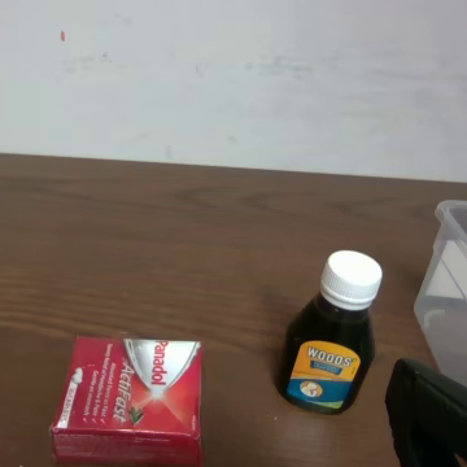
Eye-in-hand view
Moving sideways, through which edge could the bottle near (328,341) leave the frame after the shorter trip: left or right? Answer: right
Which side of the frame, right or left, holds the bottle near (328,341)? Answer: right
